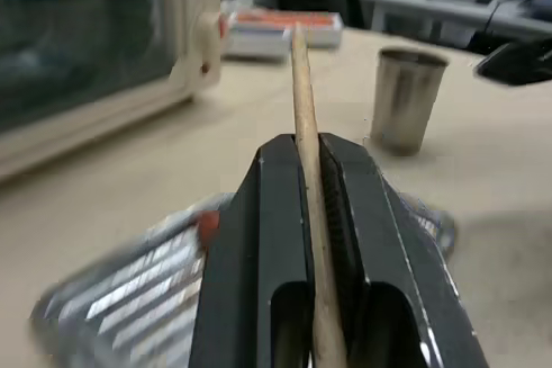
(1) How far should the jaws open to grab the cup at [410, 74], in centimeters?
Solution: 5.1 centimeters.
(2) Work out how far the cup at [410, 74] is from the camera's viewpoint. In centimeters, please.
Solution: 37.7 centimeters.
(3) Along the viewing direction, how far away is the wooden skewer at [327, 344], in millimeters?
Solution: 65 millimeters.
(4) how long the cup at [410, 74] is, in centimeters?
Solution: 9.6 centimeters.
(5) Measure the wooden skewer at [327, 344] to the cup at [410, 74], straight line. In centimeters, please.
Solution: 33.9 centimeters.
